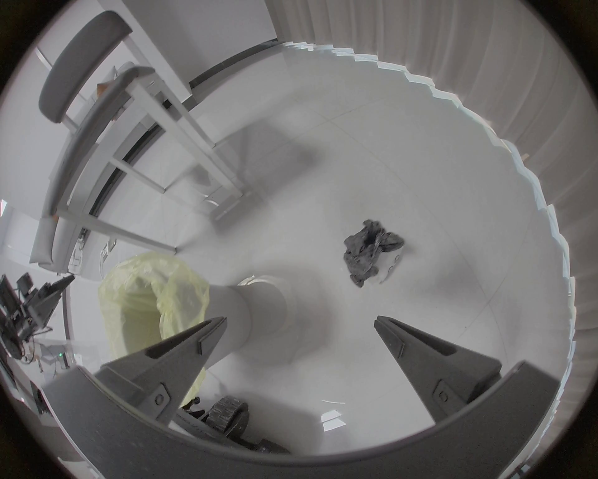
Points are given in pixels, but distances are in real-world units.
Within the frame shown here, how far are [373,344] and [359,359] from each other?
0.049 meters

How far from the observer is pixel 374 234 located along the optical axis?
21.8 cm

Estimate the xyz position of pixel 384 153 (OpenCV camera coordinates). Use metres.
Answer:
(0.269, -0.272, 0.436)

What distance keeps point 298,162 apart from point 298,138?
11.6 centimetres

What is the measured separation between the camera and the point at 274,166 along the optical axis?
506 mm

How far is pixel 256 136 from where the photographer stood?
57.6 cm

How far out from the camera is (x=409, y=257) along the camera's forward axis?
346 mm

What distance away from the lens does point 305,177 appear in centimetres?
46.7

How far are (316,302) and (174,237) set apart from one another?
0.571 m

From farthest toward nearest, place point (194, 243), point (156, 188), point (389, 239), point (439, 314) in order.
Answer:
point (156, 188) → point (194, 243) → point (439, 314) → point (389, 239)

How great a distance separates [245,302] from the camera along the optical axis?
1.322 ft

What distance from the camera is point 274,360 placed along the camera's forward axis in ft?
1.129

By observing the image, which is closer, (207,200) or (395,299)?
(395,299)

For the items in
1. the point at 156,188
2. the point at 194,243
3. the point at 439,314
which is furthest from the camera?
the point at 156,188

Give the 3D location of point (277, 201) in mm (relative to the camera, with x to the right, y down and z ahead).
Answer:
(-62, -111, 463)

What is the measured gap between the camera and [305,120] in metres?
0.545

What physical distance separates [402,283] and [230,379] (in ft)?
1.738

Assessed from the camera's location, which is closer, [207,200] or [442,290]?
[442,290]

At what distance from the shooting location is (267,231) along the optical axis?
44.4cm

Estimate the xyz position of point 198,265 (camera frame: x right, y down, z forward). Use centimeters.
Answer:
(-32.6, 8.2, 46.7)

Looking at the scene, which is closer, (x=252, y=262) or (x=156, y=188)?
(x=252, y=262)

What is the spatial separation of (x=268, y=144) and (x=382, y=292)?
1.977 feet

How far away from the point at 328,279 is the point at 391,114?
0.660m
